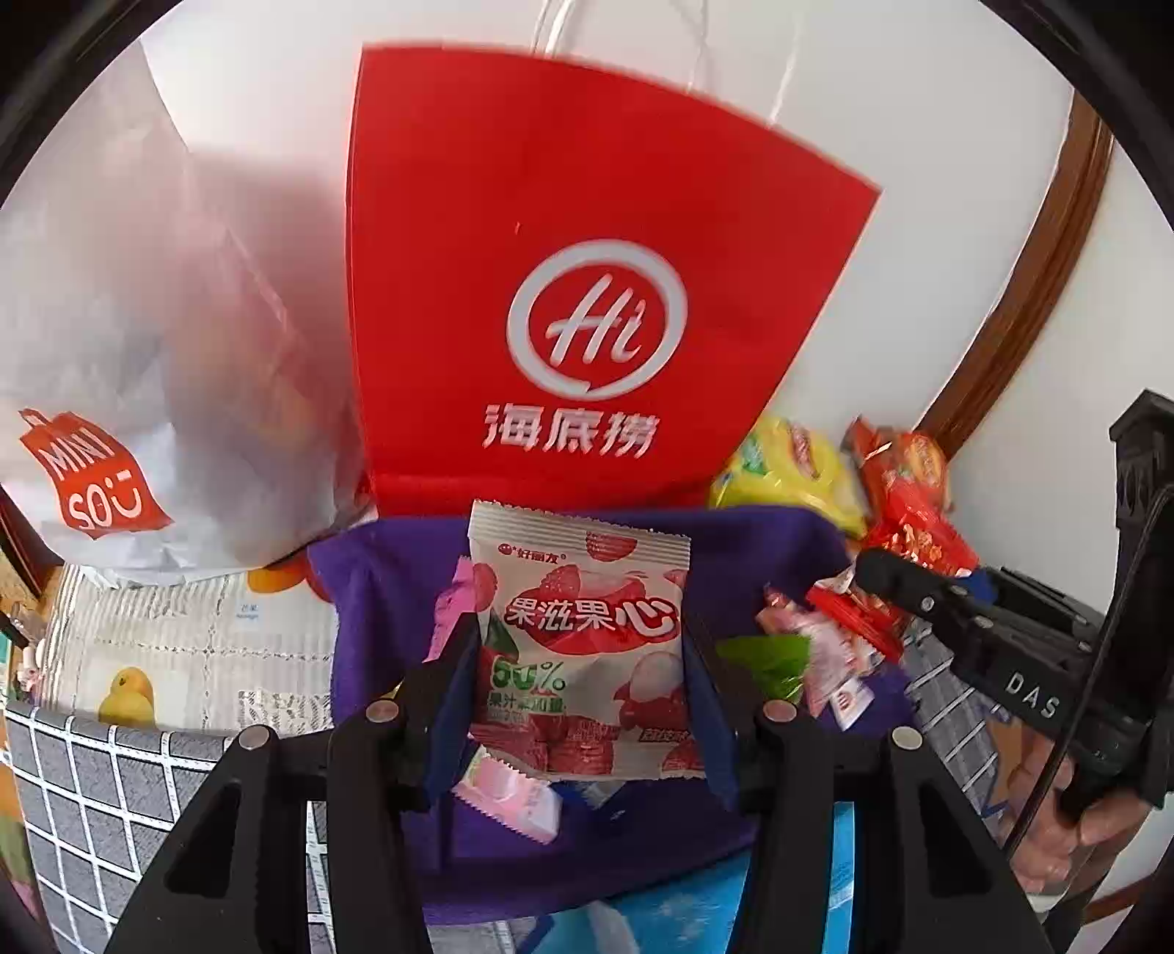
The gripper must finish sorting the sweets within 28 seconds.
> What would you say the width of the white strawberry candy packet located at column 580, row 646 is (cm)? Reply in plain English.
For the white strawberry candy packet located at column 580, row 646, the width is 4.9 centimeters.
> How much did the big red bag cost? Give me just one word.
Unknown
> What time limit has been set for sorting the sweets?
The sorting must be finished within 28 seconds.
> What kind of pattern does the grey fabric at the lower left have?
It has a grid of white lines.
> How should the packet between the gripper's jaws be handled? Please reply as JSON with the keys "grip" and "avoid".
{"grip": "hold it gently by its sides", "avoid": "squeezing hard enough to crush or burst it"}
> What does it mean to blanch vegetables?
Boil briefly, then chill in iced water
